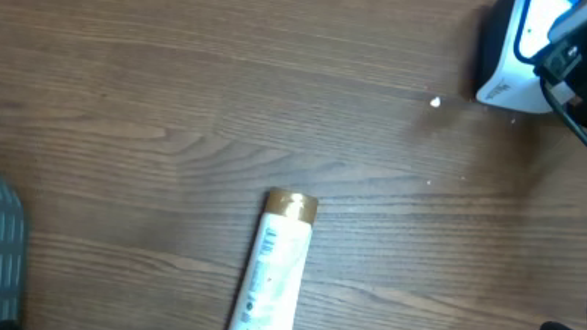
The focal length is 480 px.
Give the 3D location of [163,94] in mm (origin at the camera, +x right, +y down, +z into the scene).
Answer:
(-135, -73, 491)

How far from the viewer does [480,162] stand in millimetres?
520

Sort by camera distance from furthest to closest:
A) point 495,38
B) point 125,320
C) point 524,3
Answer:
1. point 495,38
2. point 524,3
3. point 125,320

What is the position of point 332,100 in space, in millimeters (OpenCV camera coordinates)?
(41, -68, 513)

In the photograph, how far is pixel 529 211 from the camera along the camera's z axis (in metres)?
0.515

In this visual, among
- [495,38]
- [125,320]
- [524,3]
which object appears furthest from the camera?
[495,38]

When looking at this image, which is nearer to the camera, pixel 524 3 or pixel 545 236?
pixel 524 3

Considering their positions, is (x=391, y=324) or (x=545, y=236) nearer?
(x=391, y=324)

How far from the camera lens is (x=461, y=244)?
49.9 centimetres

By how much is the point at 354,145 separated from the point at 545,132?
0.216 metres

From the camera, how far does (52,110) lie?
474 millimetres

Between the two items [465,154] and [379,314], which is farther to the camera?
[465,154]

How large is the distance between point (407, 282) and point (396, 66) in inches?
9.09

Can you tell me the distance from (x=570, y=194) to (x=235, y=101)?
0.374 metres

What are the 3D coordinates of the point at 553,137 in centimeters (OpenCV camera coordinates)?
(28.6, -3.0, 53.7)

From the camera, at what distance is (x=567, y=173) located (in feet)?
1.738

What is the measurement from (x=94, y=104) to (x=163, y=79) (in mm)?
74

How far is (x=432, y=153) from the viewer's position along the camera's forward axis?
51.5cm

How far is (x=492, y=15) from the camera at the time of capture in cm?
53.6

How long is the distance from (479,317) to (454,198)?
0.123 m

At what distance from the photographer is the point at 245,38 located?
515 millimetres

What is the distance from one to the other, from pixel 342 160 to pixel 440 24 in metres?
0.197

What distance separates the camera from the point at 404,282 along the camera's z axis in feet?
1.587
